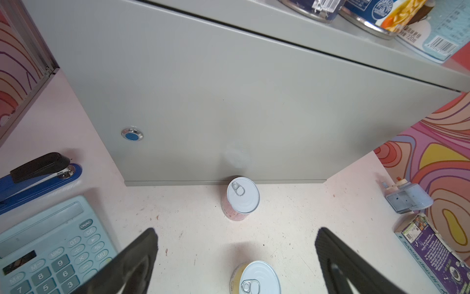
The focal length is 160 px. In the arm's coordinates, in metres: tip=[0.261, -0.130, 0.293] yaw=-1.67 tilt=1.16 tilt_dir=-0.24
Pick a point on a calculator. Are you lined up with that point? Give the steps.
Calculator: pixel (57, 247)
Spot straight below the gripper: (188, 270)
Offset right in the picture ≈ -0.206 m
Offset up in the picture ≈ 0.026 m
Picture right, in the arm's axes = (cos(yaw), sin(yaw)) = (cos(-1.67), sin(-1.67)) = (-0.099, -0.995)
Picture up, in the arm's axes = (-sin(yaw), cos(yaw)) = (0.995, -0.099)
Move = offset right × picture right + offset up × picture up = -0.206 × (-0.099, -0.995) + 0.026 × (0.995, -0.099) = (0.046, 0.202) m
Target = tip + move = (0.261, -0.130) + (0.046, 0.202) = (0.307, 0.072) m
Length of the move = √(0.046² + 0.202²) = 0.207 m
Lined up (within 0.02 m)? 0.207 ≥ 0.02, so no
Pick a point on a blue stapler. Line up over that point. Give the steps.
Blue stapler: pixel (49, 170)
Spot straight below the gripper: (188, 270)
Offset right in the picture ≈ -0.265 m
Offset up in the picture ≈ 0.130 m
Picture right, in the arm's axes = (cos(yaw), sin(yaw)) = (cos(-1.67), sin(-1.67)) = (-0.099, -0.995)
Picture up, in the arm's axes = (-sin(yaw), cos(yaw)) = (0.995, -0.099)
Move = offset right × picture right + offset up × picture up = -0.265 × (-0.099, -0.995) + 0.130 × (0.995, -0.099) = (0.156, 0.251) m
Target = tip + move = (0.261, -0.130) + (0.156, 0.251) = (0.417, 0.121) m
Length of the move = √(0.156² + 0.251²) = 0.296 m
Lined up before moving (within 0.02 m)? 0.296 ≥ 0.02, so no
